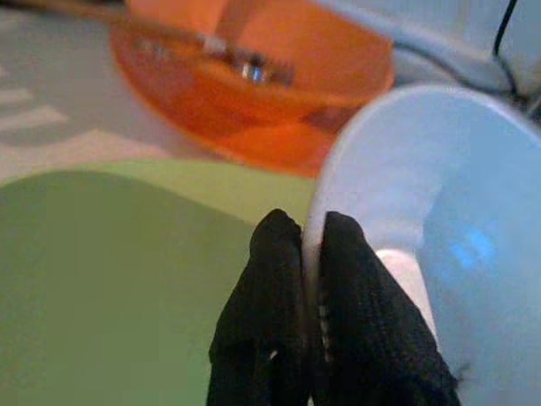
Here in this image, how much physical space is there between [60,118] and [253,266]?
212 mm

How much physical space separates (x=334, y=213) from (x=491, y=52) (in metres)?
0.478

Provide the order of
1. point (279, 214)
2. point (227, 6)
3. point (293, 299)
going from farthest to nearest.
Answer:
point (227, 6) → point (279, 214) → point (293, 299)

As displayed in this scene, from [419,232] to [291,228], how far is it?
98 mm

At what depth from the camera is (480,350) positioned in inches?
5.89

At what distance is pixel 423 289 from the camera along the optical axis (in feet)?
0.521

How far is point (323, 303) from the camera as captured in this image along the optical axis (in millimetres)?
68

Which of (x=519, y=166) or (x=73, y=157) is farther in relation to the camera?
(x=73, y=157)

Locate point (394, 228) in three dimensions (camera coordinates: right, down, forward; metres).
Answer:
(0.054, 0.011, 0.155)

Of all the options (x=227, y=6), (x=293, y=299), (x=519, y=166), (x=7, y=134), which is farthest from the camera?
(x=227, y=6)

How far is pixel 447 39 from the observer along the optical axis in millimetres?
437

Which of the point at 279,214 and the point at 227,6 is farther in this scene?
the point at 227,6

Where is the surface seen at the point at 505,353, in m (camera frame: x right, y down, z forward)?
(0.098, 0.063, 0.146)

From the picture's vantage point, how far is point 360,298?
6.3cm

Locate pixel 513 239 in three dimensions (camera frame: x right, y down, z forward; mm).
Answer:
(105, 16, 153)

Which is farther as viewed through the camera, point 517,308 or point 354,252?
point 517,308

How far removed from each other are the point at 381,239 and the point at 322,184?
7.9cm

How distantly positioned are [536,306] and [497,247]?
1.10 inches

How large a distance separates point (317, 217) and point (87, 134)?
0.636 feet

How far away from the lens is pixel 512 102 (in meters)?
0.452

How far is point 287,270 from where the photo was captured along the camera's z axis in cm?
6.7

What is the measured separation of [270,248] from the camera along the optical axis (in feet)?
0.240

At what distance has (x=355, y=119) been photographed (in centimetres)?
9.5
